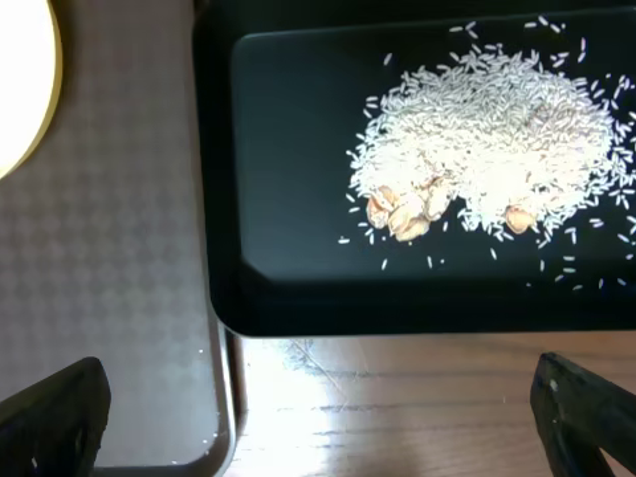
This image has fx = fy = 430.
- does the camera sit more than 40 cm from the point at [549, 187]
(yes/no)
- No
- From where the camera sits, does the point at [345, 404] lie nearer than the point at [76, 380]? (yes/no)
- No
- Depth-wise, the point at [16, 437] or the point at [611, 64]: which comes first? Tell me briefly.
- Should be the point at [16, 437].
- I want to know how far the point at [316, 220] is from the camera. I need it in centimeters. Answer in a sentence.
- It's roughly 26.9 cm from the lens.
